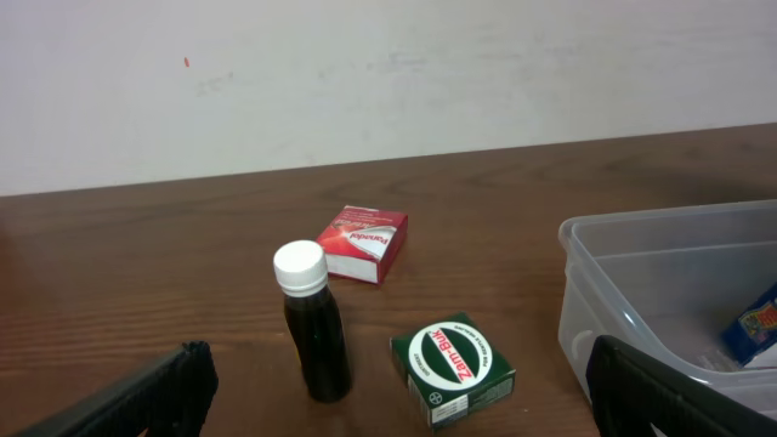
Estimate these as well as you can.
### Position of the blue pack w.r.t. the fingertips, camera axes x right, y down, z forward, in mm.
(239, 42, 164)

